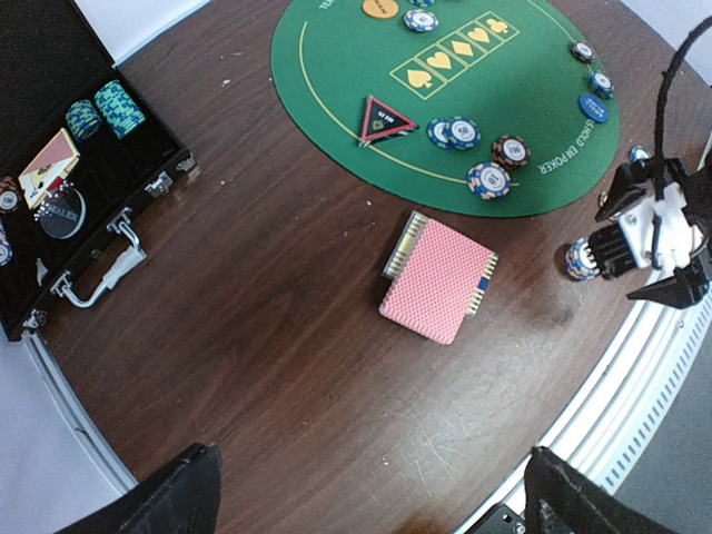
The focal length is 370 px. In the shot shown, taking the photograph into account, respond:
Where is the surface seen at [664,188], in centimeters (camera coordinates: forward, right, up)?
(21.5, 22.6, 6.8)

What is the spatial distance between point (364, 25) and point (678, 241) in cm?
43.5

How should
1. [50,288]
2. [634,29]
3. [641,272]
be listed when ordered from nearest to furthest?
[50,288]
[641,272]
[634,29]

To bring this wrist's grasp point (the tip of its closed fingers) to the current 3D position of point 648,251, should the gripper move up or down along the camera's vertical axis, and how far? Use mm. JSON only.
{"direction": "up", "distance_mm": 70}

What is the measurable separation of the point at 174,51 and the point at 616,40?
2.320 ft

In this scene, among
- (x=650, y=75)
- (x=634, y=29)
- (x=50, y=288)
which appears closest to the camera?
(x=50, y=288)

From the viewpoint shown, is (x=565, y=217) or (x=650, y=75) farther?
(x=650, y=75)

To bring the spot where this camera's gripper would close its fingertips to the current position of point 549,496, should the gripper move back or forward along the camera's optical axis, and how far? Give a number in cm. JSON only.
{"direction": "back", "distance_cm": 1.7}

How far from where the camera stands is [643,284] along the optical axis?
1.188 feet

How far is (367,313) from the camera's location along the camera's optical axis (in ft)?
1.114

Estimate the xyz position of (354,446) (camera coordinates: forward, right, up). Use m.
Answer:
(0.313, -0.010, -0.151)

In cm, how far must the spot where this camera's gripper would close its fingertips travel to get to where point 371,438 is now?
24.0

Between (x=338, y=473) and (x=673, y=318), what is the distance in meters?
0.426

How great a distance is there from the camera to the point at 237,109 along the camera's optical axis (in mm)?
379

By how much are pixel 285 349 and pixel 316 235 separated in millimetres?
111

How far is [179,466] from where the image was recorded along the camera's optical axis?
7.7cm

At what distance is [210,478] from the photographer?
0.090 m

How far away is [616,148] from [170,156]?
53.8 cm

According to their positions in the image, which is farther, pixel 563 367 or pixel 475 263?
pixel 563 367

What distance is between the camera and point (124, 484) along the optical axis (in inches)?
11.34

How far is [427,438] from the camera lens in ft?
1.042

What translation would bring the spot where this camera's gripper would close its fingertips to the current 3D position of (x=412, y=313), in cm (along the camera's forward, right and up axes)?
(21.3, 3.7, 2.4)

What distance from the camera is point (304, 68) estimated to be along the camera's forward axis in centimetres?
39.3

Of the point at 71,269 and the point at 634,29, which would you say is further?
the point at 634,29

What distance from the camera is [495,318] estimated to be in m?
0.344

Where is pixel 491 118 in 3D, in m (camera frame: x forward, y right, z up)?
(0.391, 0.146, 0.185)

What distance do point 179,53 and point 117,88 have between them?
0.104 meters
